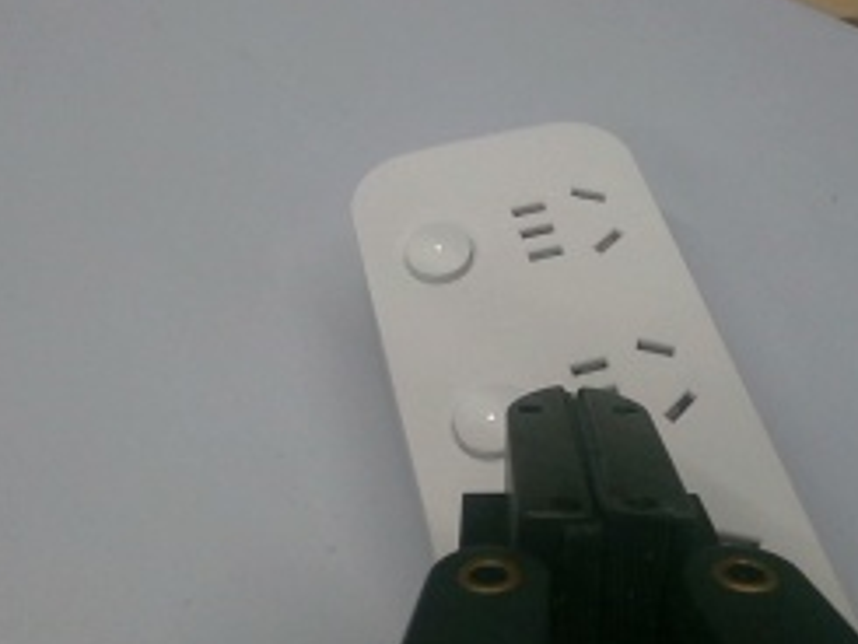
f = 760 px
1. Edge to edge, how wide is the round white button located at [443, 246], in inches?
0.6 in
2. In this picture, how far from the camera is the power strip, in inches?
6.4 in
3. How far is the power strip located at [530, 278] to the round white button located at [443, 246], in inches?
0.8 in
